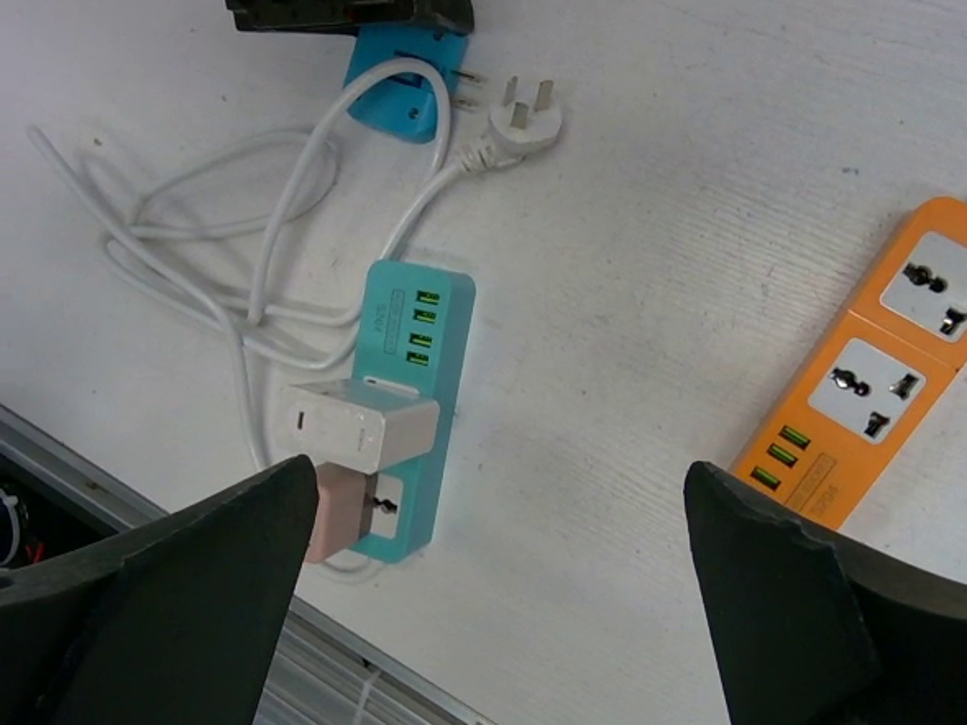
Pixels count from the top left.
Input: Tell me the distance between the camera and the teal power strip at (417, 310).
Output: 329 mm
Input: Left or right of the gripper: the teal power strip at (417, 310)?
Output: Left
